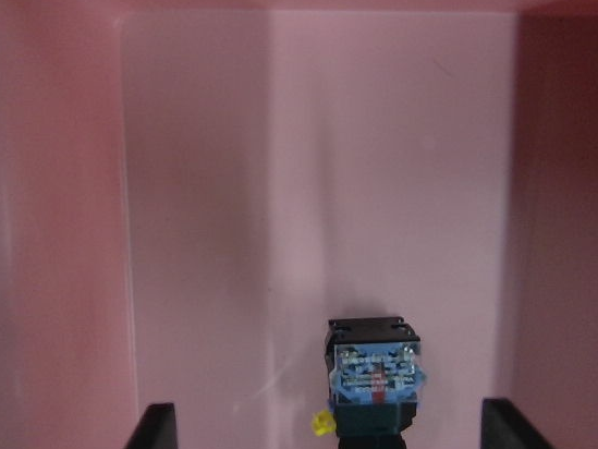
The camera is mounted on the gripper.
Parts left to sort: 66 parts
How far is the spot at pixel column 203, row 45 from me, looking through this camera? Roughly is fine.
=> 19cm
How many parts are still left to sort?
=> 66 parts
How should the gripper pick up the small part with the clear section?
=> Close gently on its sides and avoid squeezing the clear section hard.
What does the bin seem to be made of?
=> Smooth plastic, by the look of it
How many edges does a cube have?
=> 12 edges
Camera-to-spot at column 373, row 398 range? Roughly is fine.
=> 19cm
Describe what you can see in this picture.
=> The camera looks down into a pinkish bin that is mostly empty. Near the bottom of the view is a small dark part with a clear bluish section and a bit of yellow at its side. Dark gripper fingertips show at the two lower corners.
